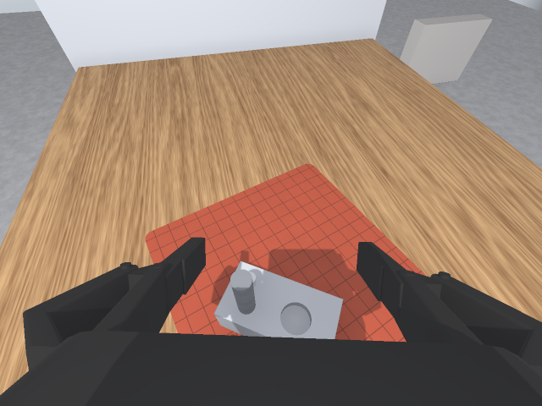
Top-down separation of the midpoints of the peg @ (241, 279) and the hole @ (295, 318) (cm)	5.0
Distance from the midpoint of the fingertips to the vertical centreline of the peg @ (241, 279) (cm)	3.0
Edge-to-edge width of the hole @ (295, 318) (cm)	3.0
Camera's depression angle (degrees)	52
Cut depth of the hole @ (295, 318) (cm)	1.0
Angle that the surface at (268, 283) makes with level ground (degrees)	0
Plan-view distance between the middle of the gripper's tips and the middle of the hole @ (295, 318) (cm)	2.2
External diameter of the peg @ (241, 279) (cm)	1.8
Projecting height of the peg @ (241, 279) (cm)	6.6
